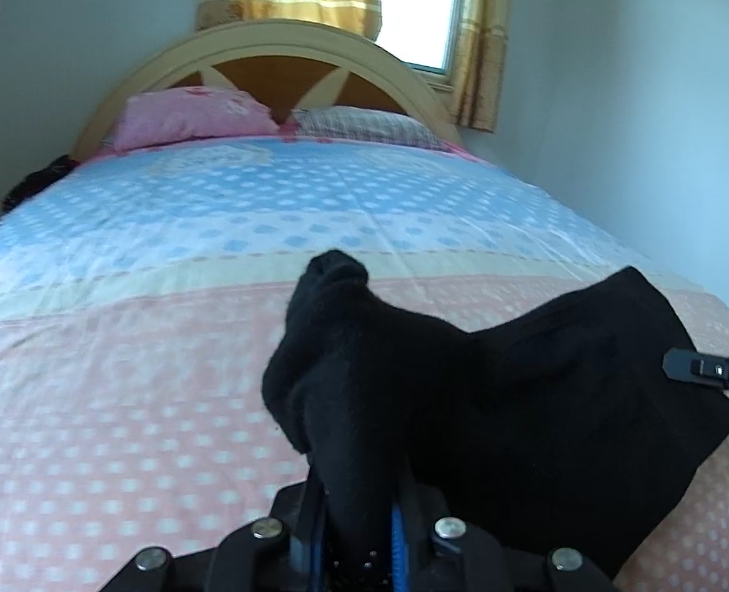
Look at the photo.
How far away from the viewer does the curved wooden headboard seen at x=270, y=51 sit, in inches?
around 55.4 in

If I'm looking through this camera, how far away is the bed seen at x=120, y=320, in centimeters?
around 30.9 cm

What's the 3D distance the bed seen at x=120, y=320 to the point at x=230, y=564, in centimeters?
around 32.5 cm

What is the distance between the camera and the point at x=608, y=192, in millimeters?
around 1633 mm

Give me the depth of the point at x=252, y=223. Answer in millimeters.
around 519 mm

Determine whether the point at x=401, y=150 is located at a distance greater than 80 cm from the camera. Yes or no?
yes

